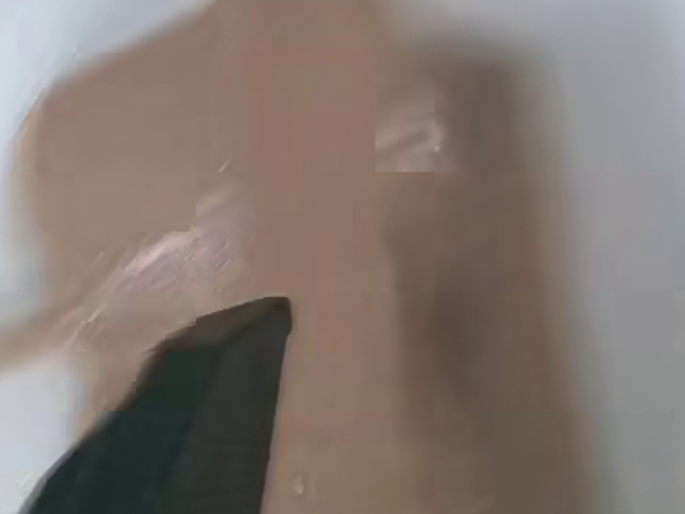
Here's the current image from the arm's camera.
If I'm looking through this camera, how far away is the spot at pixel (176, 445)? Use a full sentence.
The spot at pixel (176, 445) appears at a camera distance of 0.066 metres.
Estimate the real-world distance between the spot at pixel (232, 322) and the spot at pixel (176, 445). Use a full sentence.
The segment joining the spot at pixel (232, 322) and the spot at pixel (176, 445) has a length of 0.027 metres.
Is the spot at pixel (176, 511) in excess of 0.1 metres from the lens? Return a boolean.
False
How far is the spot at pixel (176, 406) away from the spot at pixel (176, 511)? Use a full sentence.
The direct distance between the spot at pixel (176, 406) and the spot at pixel (176, 511) works out to 0.010 metres.
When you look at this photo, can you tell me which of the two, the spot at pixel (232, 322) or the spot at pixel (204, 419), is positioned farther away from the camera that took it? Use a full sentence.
From the camera's viewpoint, the farther of the spot at pixel (232, 322) and the spot at pixel (204, 419) is the spot at pixel (232, 322).
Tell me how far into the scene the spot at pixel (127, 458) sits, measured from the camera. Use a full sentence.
From the viewpoint of this photo, the spot at pixel (127, 458) is 0.066 metres away.
